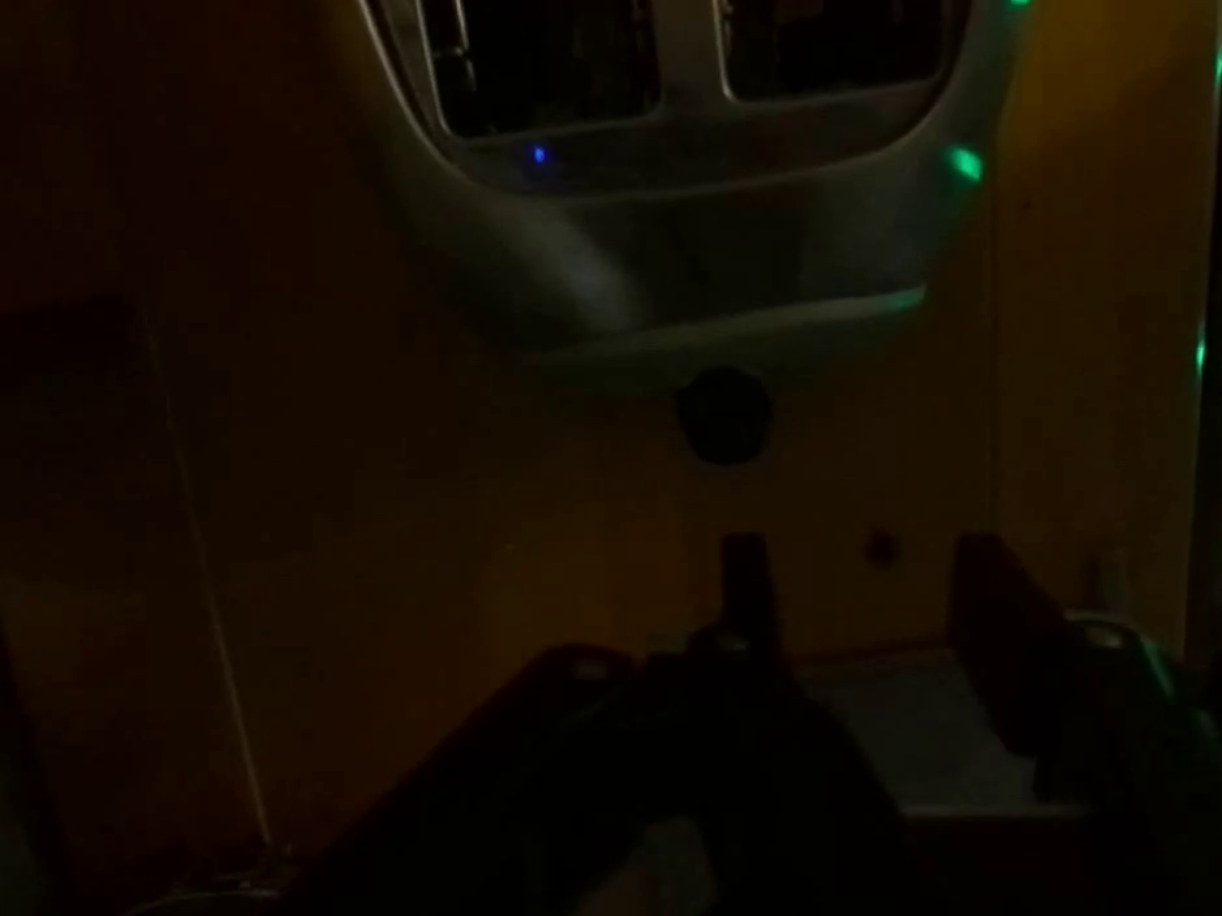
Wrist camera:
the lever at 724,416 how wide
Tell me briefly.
Maybe 2.1cm.
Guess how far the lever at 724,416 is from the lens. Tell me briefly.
Roughly 20.8cm from the viewpoint.
